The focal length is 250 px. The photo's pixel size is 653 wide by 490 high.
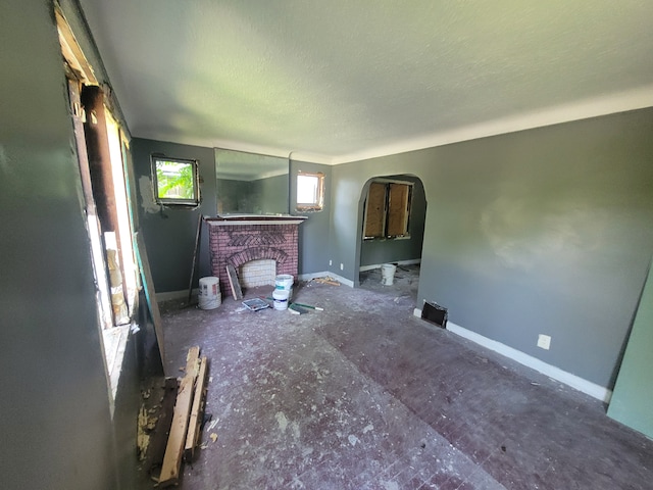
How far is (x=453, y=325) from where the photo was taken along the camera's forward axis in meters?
3.02

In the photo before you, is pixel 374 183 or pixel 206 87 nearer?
pixel 206 87

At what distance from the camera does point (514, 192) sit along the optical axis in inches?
95.3

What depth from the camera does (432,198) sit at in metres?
3.14

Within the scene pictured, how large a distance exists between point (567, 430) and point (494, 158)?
231 centimetres

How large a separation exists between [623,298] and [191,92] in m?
3.76

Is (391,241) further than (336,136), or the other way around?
(391,241)

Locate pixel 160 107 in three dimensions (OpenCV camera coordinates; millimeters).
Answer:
(-1594, -1320, 2410)

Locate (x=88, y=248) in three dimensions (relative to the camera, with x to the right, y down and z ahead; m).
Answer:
(-0.83, 0.01, 0.87)

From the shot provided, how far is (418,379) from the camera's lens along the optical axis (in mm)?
2201

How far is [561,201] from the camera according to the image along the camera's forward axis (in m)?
2.16

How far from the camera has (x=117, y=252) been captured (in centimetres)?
161

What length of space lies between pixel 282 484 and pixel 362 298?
2825 millimetres

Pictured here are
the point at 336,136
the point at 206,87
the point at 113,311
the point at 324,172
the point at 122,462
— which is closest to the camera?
the point at 122,462

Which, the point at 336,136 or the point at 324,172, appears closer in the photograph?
the point at 336,136

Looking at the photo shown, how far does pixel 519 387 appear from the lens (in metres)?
2.15

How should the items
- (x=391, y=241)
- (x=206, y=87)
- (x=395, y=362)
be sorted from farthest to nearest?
1. (x=391, y=241)
2. (x=395, y=362)
3. (x=206, y=87)

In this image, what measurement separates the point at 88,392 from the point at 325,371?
1.78m

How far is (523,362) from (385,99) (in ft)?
9.12

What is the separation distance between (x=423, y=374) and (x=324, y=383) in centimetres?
91

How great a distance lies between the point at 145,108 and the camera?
2.45 meters

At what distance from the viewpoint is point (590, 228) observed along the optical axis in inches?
79.7

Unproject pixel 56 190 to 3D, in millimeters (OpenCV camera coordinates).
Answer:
(-711, -144, 660)
